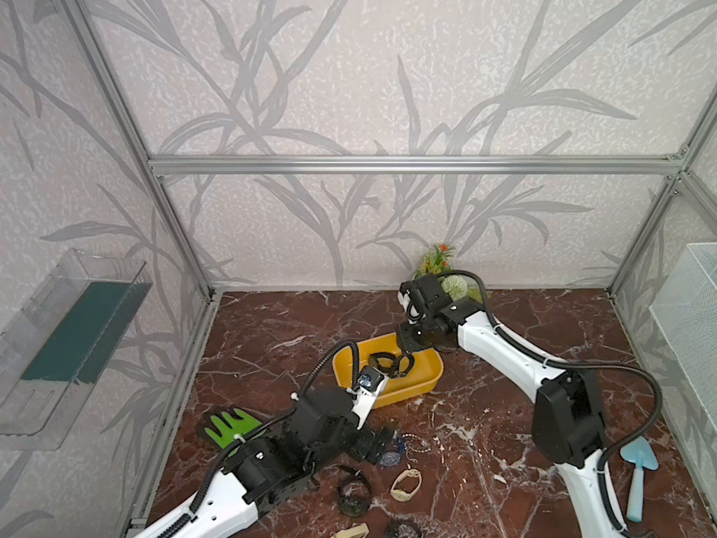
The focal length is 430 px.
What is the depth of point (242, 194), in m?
1.04
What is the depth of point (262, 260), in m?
1.20
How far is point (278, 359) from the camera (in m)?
1.09
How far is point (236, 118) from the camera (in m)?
0.90
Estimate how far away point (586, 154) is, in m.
0.97
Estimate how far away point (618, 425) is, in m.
0.97
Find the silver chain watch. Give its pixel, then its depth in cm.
(417, 444), 92.6 cm
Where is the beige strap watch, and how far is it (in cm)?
(408, 480), 88.3 cm
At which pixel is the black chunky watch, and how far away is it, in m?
(353, 491), 0.873 m
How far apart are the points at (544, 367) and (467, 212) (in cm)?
59.7
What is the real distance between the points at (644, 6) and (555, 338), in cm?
69.7
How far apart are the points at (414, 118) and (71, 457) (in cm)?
92.4
